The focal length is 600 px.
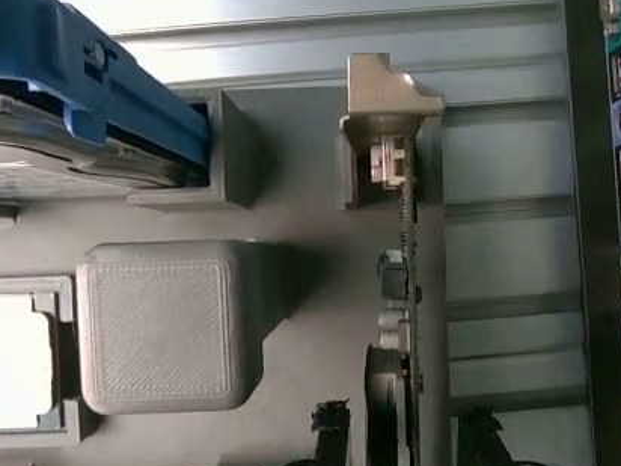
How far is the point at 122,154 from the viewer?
155 mm

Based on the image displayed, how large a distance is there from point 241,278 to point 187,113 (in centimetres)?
9.7

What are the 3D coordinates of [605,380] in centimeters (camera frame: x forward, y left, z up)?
(21.8, -11.4, -5.7)

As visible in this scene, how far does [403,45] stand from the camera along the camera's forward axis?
0.242 m

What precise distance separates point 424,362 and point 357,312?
33 mm

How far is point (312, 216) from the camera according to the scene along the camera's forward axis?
0.241 meters

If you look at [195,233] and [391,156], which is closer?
[391,156]

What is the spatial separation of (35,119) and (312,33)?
15.7 cm

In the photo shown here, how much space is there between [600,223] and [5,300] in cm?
22.8

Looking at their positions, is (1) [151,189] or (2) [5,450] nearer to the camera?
(1) [151,189]

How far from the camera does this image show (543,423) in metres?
0.234

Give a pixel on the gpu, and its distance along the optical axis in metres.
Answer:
[398,328], 0.160 metres

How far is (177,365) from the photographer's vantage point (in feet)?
0.326

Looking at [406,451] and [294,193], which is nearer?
[406,451]

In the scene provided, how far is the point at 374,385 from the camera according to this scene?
0.167 meters

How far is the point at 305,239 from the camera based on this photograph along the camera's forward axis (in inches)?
9.48

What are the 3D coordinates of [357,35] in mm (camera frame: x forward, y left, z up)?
(244, -20, 81)

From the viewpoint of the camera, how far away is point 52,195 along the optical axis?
0.740 feet
